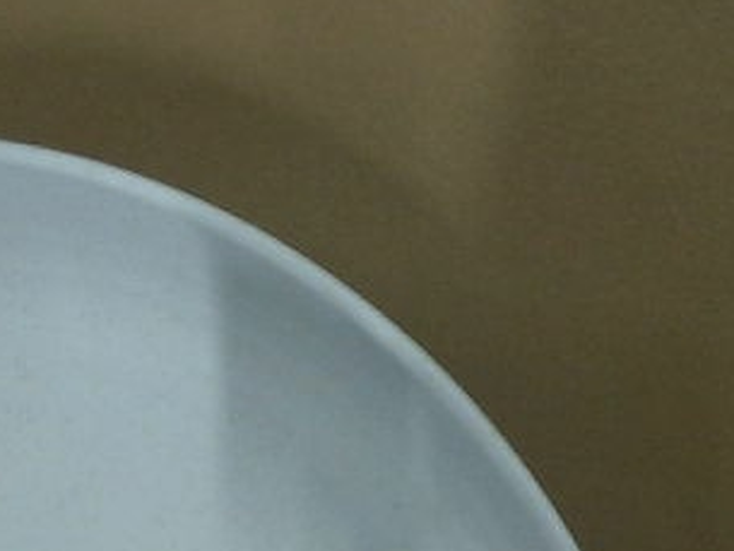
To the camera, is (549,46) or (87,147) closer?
(549,46)

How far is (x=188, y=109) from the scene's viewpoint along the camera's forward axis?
0.192m

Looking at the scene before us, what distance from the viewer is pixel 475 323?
18.4 centimetres

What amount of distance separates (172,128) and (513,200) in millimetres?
59

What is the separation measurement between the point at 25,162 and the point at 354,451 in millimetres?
65

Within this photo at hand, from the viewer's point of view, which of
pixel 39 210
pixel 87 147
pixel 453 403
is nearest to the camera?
pixel 453 403

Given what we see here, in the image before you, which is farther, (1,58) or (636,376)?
(1,58)

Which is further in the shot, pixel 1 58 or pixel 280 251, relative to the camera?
pixel 1 58

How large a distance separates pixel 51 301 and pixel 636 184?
9.6 cm

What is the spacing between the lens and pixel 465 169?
181 millimetres

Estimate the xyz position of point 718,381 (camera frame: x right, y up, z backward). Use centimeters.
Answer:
(5.6, -1.7, -17.5)

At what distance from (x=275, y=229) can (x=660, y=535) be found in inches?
3.20

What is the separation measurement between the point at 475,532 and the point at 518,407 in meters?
0.025

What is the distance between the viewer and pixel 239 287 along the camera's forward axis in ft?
0.559

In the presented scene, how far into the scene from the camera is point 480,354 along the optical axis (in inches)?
7.26

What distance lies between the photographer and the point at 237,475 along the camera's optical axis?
0.621 feet

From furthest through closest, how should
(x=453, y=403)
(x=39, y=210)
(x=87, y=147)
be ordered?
(x=87, y=147) > (x=39, y=210) > (x=453, y=403)

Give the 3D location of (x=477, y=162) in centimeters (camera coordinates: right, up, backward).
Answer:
(1.8, 1.8, -18.1)

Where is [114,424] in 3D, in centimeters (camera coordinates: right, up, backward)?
(-4.1, -2.4, -19.4)

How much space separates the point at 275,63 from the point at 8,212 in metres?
0.047

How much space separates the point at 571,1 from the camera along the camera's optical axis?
0.174 meters

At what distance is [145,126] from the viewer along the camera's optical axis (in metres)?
0.195

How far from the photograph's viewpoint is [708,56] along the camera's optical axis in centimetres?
16.9
